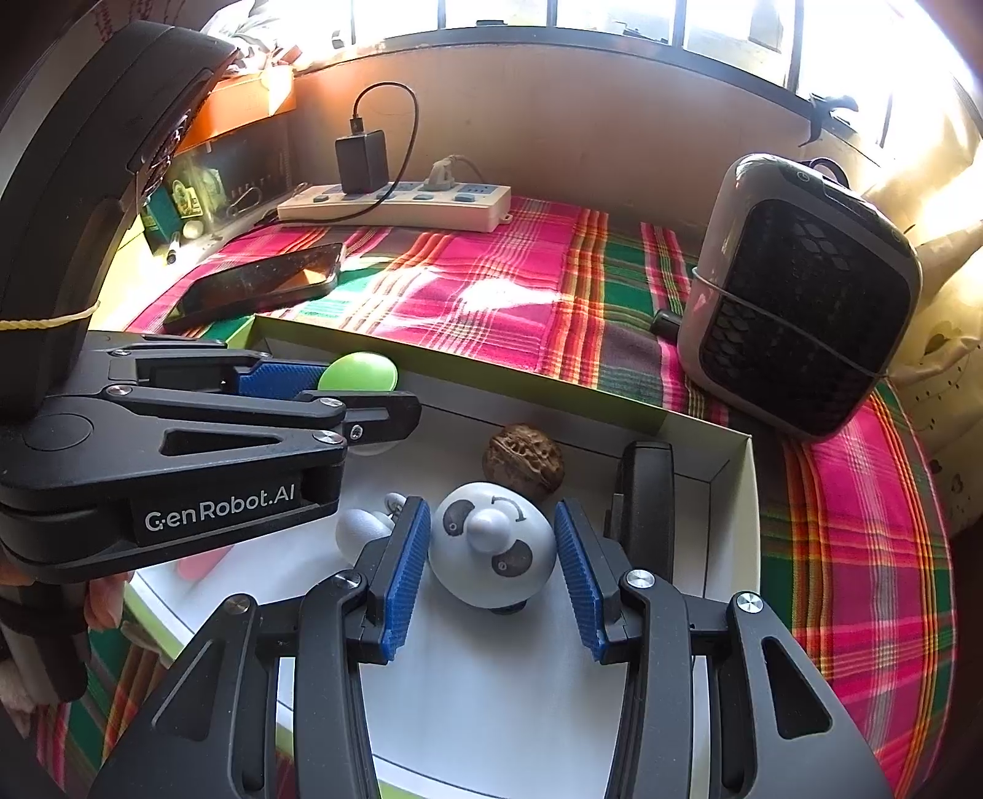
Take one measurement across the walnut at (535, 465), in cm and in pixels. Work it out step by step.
Physical span ≈ 2.9 cm
Edge pixels: (488, 443), (562, 478)
Span in pixels = √((562 − 488)² + (478 − 443)²) = 82 px
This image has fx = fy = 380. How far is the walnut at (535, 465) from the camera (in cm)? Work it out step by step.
Depth = focal length × physical span / span in pixels = 380 × 2.9 / 82 = 13.4 cm
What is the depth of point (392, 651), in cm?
6.7
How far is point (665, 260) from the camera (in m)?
0.294
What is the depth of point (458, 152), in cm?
39.3
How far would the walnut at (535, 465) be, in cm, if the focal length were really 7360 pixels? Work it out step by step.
Depth = focal length × physical span / span in pixels = 7360 × 2.9 / 82 = 260.3 cm
